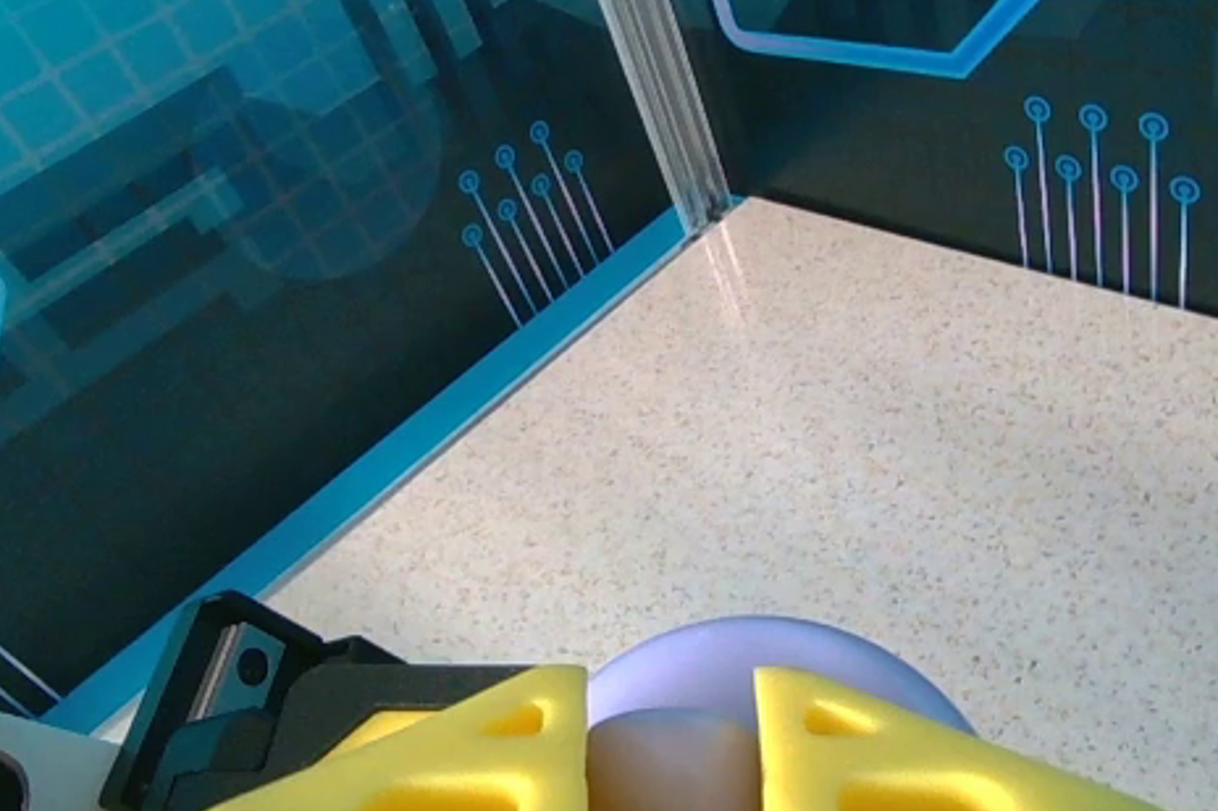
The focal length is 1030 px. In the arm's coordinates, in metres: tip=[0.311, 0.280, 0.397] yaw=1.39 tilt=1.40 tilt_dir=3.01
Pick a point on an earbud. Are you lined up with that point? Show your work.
Earbud: at (678, 793)
Where the gripper would land if it went straight down: (675, 722)
Gap right in the picture ≈ 0.002 m
Gap up in the picture ≈ -0.011 m
Picture right, in the arm's axes = (cos(yaw), sin(yaw)) = (cos(1.39), sin(1.39)) = (0.180, 0.984)
Picture up, in the arm's axes = (-sin(yaw), cos(yaw)) = (-0.984, 0.180)
Move = gap right * picture right + gap up * picture up = 0.002 * (0.180, 0.984) + (-0.011) * (-0.984, 0.180) = (0.011, 0.000) m
Target = tip + move = (0.311, 0.280) + (0.011, 0.000) = (0.322, 0.280) m
Distance to move = sqrt(0.011^2 + 0.000^2) = 0.011 m
Lined up (within 0.02 m)? 0.011 < 0.02, so yes
